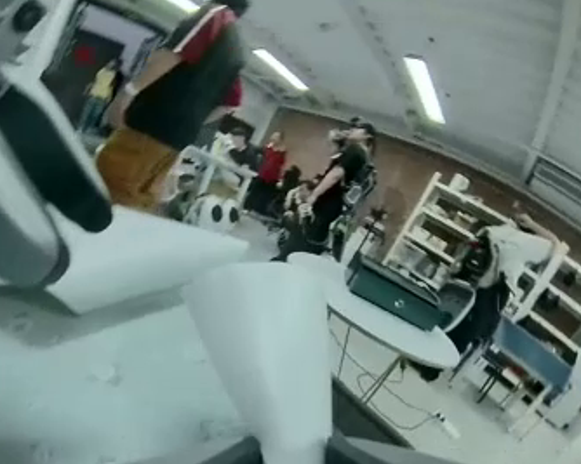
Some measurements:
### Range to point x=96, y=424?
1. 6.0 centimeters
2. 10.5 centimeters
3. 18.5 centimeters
2

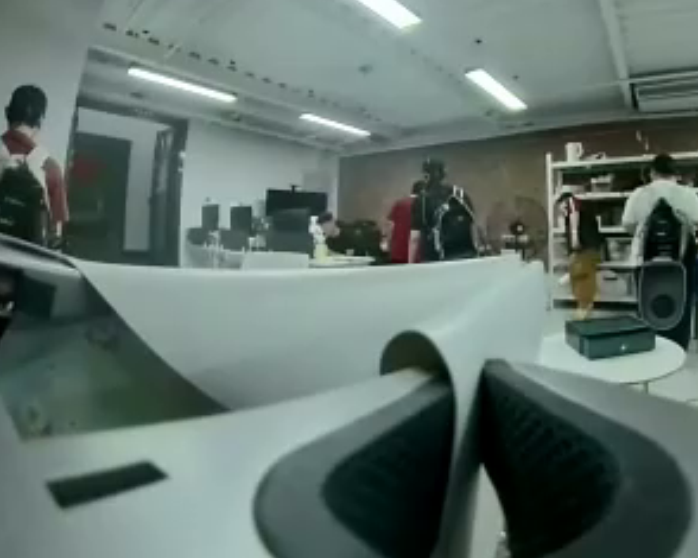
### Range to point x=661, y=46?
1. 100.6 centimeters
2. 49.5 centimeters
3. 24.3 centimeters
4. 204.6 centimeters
4

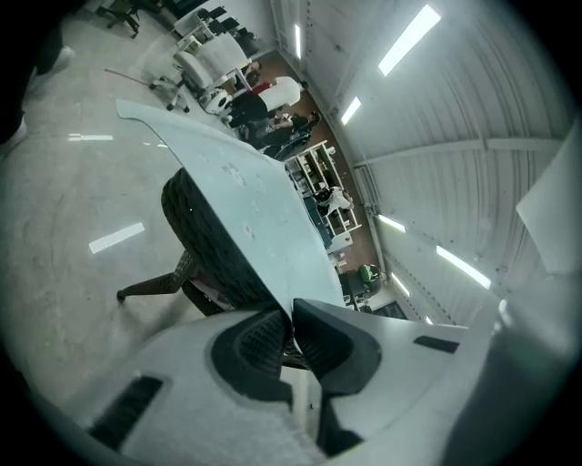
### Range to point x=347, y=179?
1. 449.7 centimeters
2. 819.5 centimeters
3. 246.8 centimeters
1

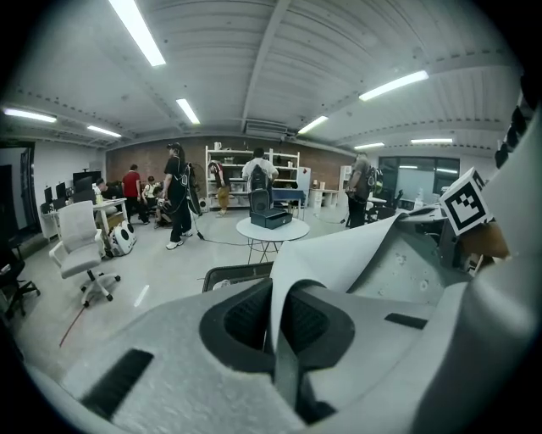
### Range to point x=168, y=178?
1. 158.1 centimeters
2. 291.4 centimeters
1

